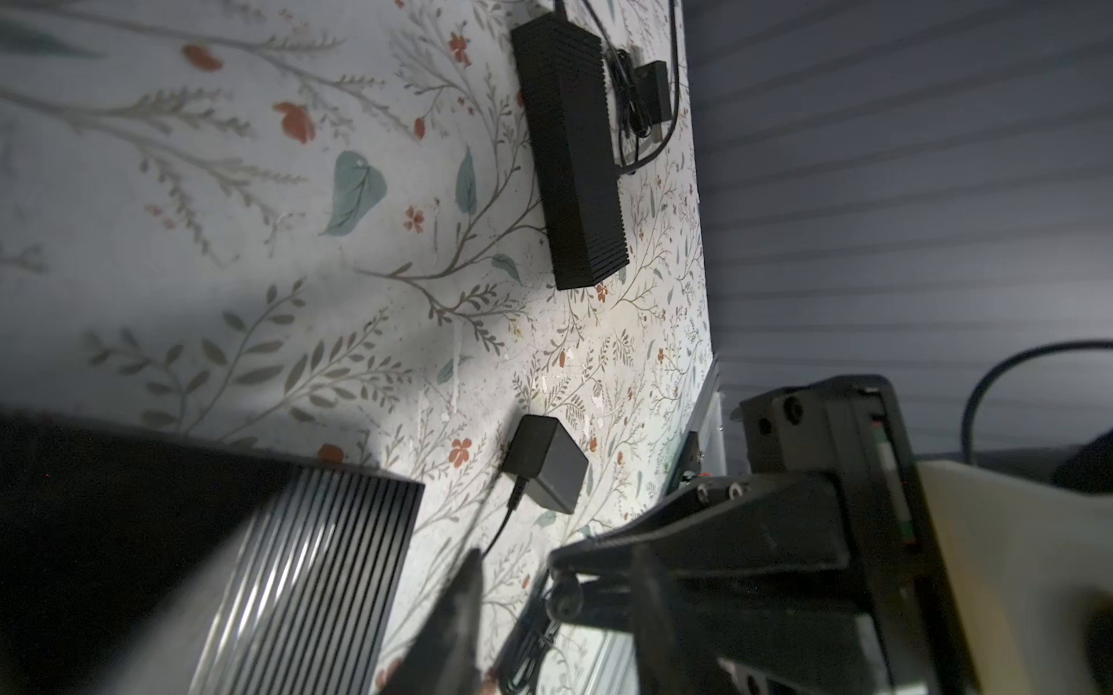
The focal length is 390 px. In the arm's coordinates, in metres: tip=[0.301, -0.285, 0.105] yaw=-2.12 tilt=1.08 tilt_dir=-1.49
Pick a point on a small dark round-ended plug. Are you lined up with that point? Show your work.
Small dark round-ended plug: pixel (566, 595)
Where the gripper would land if it went straight down: (391, 522)
Gap right in the image ≈ 0.015 m
Gap up in the image ≈ -0.012 m
Image right, in the arm's axes = (cos(yaw), sin(yaw)) = (cos(-2.12), sin(-2.12)) = (-0.522, -0.853)
Image up, in the arm's axes = (-sin(yaw), cos(yaw)) = (0.853, -0.522)
Move = gap right * image right + gap up * image up = 0.015 * (-0.522, -0.853) + (-0.012) * (0.853, -0.522) = (-0.018, -0.007) m
Goal = tip + move = (0.301, -0.285) + (-0.018, -0.007) = (0.283, -0.292) m
Length of the move = sqrt((-0.018)^2 + (-0.007)^2) = 0.019 m
Lined up (within 0.02 m)? 0.019 < 0.02, so yes
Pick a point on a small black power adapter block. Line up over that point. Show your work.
Small black power adapter block: pixel (546, 464)
Where the gripper would land if it went straight down: (391, 522)
Gap right in the image ≈ 0.094 m
Gap up in the image ≈ 0.002 m
Image right, in the arm's axes = (cos(yaw), sin(yaw)) = (cos(-2.12), sin(-2.12)) = (-0.522, -0.853)
Image up, in the arm's axes = (-sin(yaw), cos(yaw)) = (0.853, -0.522)
Move = gap right * image right + gap up * image up = 0.094 * (-0.522, -0.853) + 0.002 * (0.853, -0.522) = (-0.047, -0.081) m
Goal = tip + move = (0.301, -0.285) + (-0.047, -0.081) = (0.254, -0.366) m
Length of the move = sqrt((-0.047)^2 + (-0.081)^2) = 0.094 m
Lined up to begin with (within 0.02 m)? 0.094 >= 0.02, so no
